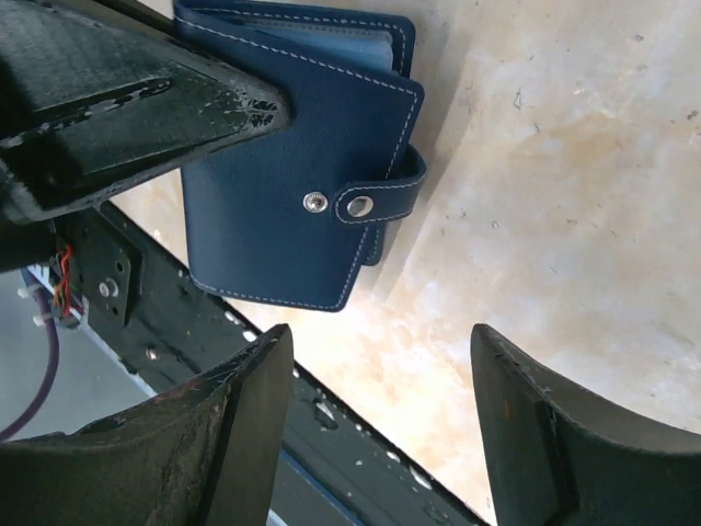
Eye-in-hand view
**What is the depth value of the spot at (234, 117)?**
15.1 centimetres.

**What is the depth value of the navy-blue stitched folding card holder seen at (302, 197)?**
17.5 centimetres.

**What is the depth value of the spot at (617, 269)?**
15.9 centimetres.

**What is the depth value of the spot at (240, 140)?**
15.6 centimetres.

**What is the depth value of the spot at (115, 140)?**
14.8 centimetres.

